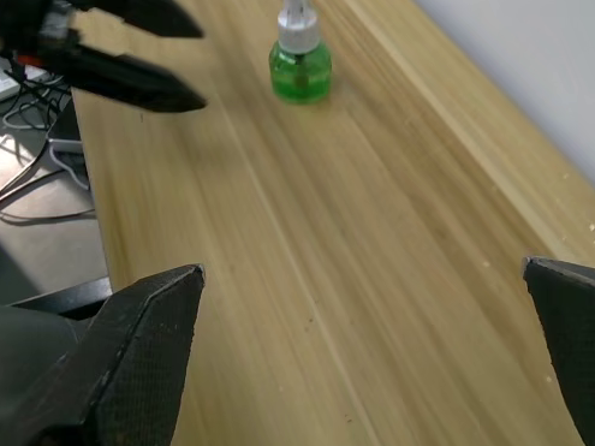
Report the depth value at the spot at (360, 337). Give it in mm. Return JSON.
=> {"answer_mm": 249}
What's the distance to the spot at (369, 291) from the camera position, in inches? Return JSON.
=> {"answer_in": 10.4}
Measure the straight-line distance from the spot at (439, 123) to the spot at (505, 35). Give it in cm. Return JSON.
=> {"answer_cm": 8.0}
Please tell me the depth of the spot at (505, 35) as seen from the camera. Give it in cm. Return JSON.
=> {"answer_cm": 33.1}
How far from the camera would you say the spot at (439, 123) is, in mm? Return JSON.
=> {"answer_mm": 335}
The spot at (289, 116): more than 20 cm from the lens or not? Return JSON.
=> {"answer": true}
